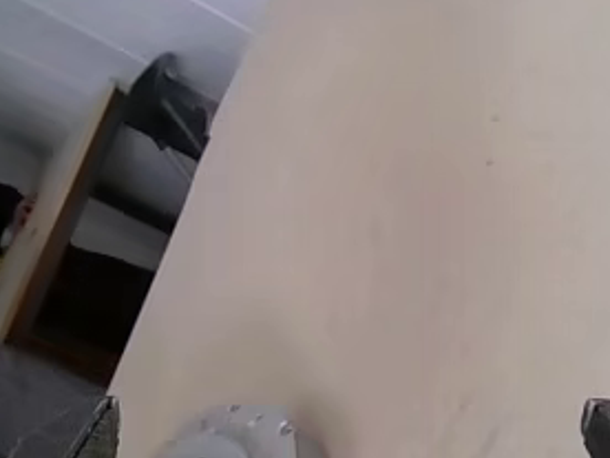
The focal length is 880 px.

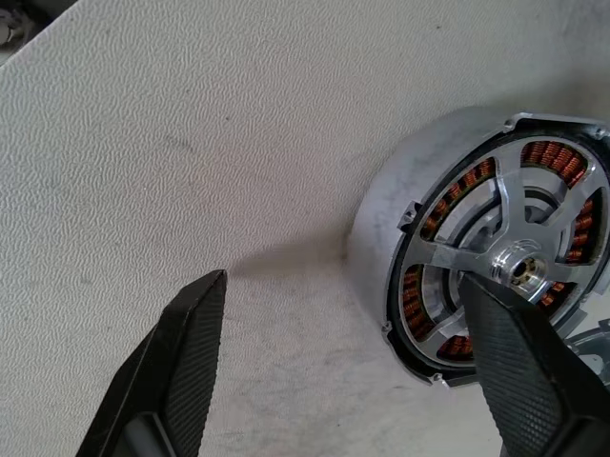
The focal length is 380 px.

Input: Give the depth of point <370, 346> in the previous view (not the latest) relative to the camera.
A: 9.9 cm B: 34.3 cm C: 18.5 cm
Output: B
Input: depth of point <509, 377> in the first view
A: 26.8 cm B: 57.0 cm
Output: A
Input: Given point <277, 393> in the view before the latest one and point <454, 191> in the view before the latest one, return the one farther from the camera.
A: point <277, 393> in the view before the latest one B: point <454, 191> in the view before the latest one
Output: A
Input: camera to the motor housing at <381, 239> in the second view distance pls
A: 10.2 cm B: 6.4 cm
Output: A
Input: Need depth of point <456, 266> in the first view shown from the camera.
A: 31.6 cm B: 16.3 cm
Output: A
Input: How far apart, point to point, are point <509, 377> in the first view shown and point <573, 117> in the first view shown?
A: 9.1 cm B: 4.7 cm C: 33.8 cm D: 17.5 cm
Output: A
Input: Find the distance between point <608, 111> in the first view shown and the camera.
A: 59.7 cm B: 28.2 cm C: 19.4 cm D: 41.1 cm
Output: B
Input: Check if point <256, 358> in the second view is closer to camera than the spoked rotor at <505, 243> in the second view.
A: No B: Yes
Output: A
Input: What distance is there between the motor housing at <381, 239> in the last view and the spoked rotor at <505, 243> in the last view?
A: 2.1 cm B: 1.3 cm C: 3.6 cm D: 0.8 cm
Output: C
